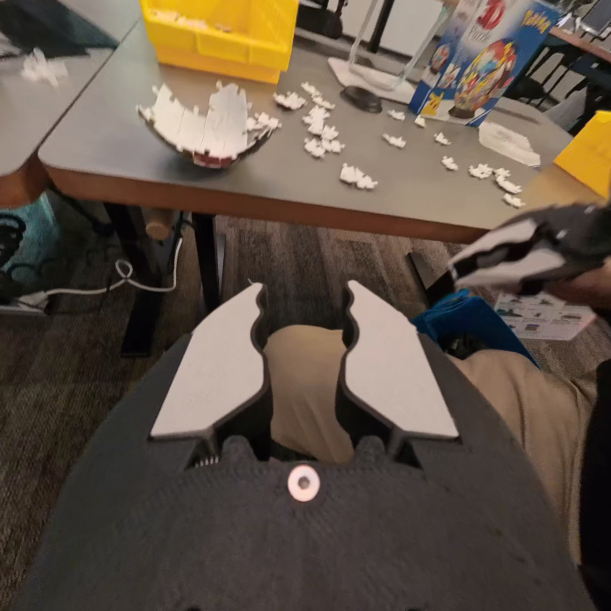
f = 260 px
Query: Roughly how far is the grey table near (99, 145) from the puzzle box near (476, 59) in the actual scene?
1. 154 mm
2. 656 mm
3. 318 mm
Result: 2
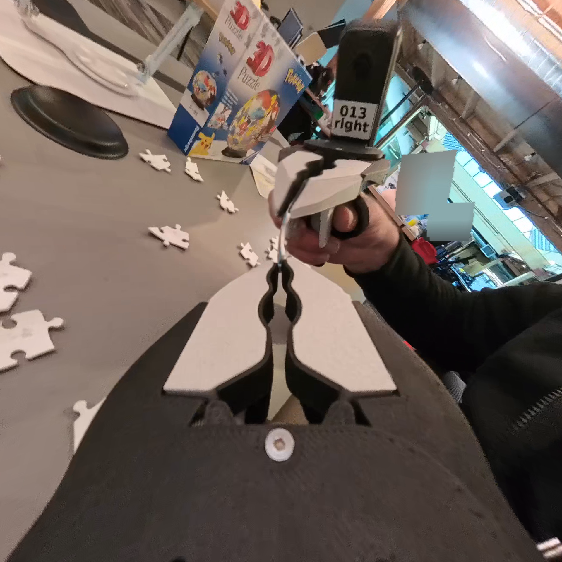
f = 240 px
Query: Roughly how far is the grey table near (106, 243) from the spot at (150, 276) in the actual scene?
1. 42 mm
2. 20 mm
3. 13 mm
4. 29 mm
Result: 1
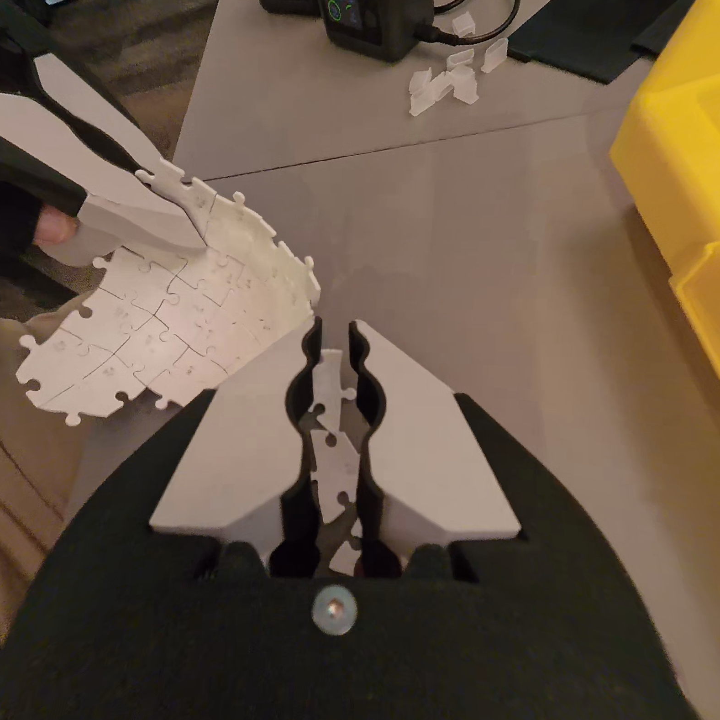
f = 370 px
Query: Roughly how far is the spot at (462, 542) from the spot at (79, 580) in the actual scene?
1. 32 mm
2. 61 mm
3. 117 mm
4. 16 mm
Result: 2
